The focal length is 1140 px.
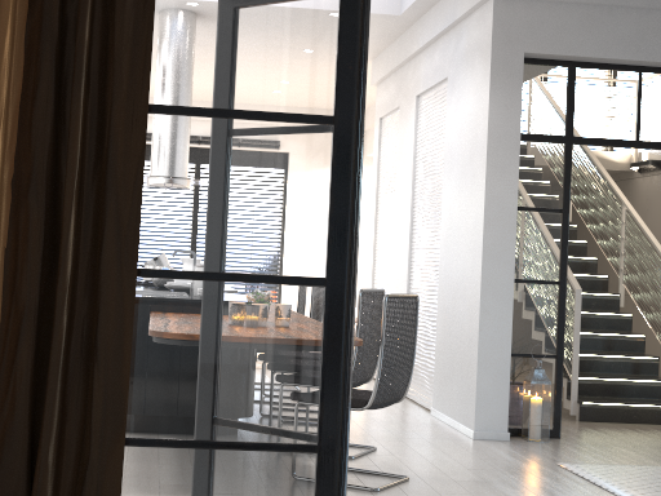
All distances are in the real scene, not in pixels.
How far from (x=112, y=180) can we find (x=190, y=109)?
506 mm

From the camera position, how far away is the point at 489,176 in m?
8.03

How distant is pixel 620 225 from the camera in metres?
11.1

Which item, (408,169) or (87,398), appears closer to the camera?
(87,398)

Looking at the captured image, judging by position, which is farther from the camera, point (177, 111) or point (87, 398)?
point (177, 111)

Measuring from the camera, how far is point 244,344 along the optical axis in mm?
3588

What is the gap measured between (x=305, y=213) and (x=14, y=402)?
1.07 meters

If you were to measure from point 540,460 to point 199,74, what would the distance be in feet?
14.7

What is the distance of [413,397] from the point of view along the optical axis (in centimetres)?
997

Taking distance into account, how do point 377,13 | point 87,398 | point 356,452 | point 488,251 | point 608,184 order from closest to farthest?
1. point 87,398
2. point 356,452
3. point 488,251
4. point 377,13
5. point 608,184

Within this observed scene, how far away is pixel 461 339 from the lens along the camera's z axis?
332 inches

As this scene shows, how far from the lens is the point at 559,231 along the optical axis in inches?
327

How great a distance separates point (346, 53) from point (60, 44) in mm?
926

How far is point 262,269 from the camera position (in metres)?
3.60

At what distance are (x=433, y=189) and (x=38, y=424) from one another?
673 cm

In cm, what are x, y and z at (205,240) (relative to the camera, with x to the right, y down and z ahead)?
(-39, -2, 357)

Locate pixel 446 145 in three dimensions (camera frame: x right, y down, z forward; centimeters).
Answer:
(92, -82, 917)

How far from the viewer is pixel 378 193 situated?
1198 centimetres

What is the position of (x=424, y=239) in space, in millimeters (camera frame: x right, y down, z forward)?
(798, -74, 9866)

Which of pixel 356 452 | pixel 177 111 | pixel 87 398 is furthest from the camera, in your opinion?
pixel 356 452

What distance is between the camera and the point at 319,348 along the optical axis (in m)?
3.63

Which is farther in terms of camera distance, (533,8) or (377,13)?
(377,13)

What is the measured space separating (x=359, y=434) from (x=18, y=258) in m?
4.99
